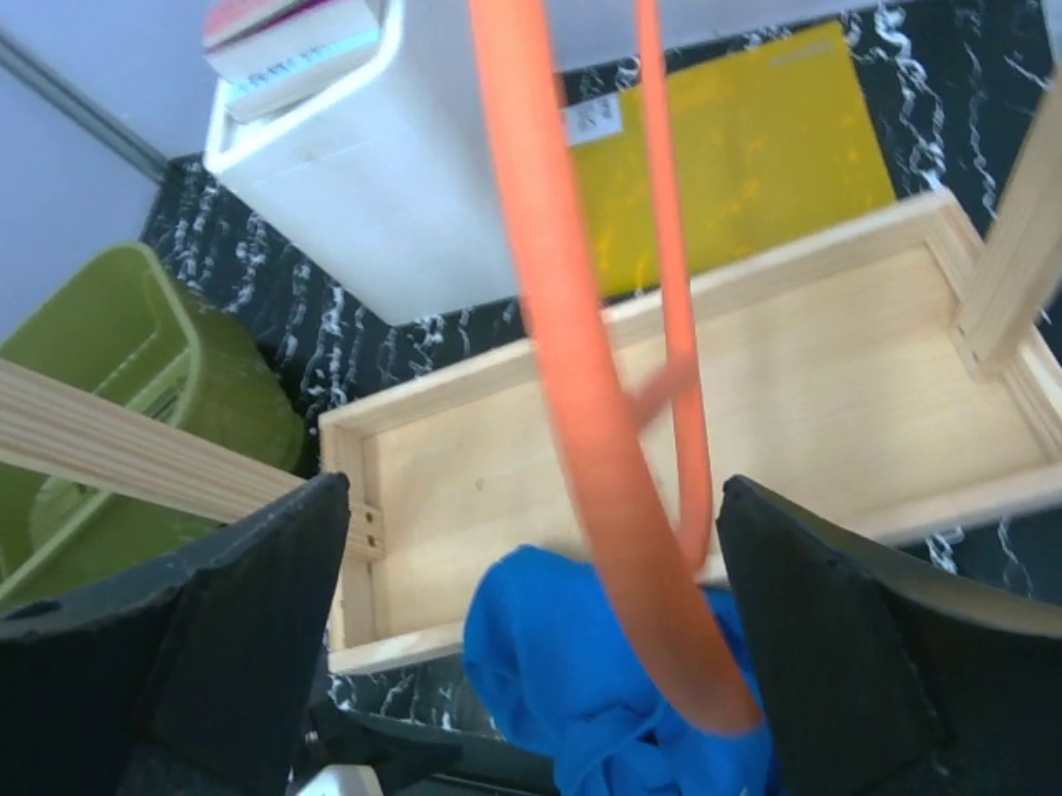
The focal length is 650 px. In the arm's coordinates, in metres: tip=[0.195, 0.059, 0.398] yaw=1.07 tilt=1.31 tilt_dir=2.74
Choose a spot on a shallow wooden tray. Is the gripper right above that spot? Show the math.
Shallow wooden tray: at (850, 398)
Going straight down, the gripper lands at: (723, 631)
Error right in the image ≈ 0.118 m
Error up in the image ≈ 0.166 m
Image right, in the arm's axes = (cos(yaw), sin(yaw)) = (cos(1.07), sin(1.07)) = (0.480, 0.877)
Image up, in the arm's axes = (-sin(yaw), cos(yaw)) = (-0.877, 0.480)
Move = error right × image right + error up × image up = 0.118 × (0.480, 0.877) + 0.166 × (-0.877, 0.480) = (-0.089, 0.183) m
New position = tip + move = (0.195, 0.059) + (-0.089, 0.183) = (0.106, 0.242) m
Distance to move = √((-0.089)² + 0.183²) = 0.203 m
Lined up (within 0.02 m)? 0.203 ≥ 0.02, so no
